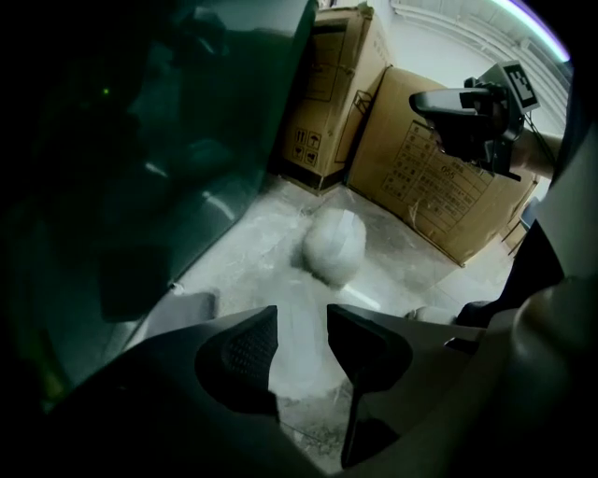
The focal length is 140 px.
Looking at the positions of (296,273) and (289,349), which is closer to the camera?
(289,349)

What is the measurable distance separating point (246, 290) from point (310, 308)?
0.12 m

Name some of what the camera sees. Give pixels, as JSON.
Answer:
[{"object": "white fluff", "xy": [333, 244]}]

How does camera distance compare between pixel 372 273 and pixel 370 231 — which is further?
pixel 370 231

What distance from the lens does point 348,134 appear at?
353 millimetres

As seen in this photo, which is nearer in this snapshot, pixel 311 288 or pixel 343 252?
pixel 343 252

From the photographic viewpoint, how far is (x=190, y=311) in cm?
16.2

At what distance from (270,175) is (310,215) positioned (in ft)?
0.83

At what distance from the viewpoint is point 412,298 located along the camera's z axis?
27.2 centimetres

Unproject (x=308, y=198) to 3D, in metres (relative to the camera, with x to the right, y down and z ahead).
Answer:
(0.028, -0.136, 0.447)

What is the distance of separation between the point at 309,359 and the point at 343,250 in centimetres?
18.9

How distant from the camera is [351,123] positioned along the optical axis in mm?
325

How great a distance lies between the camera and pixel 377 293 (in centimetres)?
27.2

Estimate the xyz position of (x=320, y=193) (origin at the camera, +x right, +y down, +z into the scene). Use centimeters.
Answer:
(7.0, -15.7, 46.0)

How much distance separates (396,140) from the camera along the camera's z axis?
13.23 inches

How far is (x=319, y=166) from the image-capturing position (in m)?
0.40

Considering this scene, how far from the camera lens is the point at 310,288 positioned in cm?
25.9

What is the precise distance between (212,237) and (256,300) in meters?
0.15
